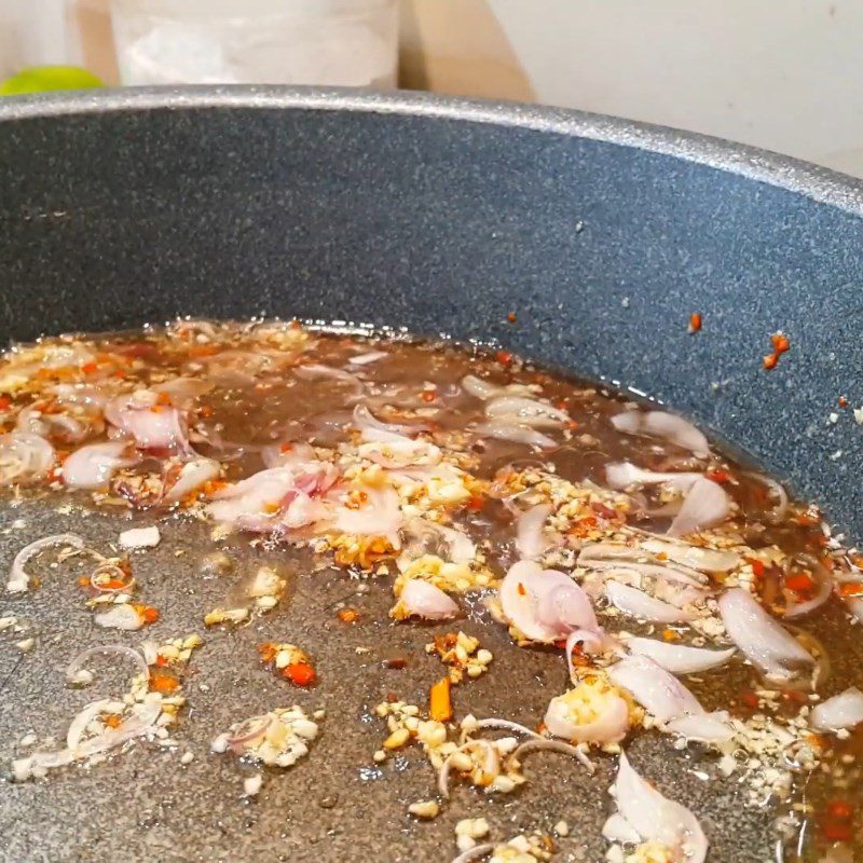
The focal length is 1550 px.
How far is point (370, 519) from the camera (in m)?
0.330
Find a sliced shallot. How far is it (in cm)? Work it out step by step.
Position in the image: (669, 700)
Edges: (615, 662), (729, 739)
Apparent size = √((729 − 615)² + (739 − 662)²) = 138 px
Real size ≈ 2.6 cm
Depth = focal length × real size ÷ apparent size = 1550 × 2.6 ÷ 138 = 29.2 cm
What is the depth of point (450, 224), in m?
0.387
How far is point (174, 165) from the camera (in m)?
0.387
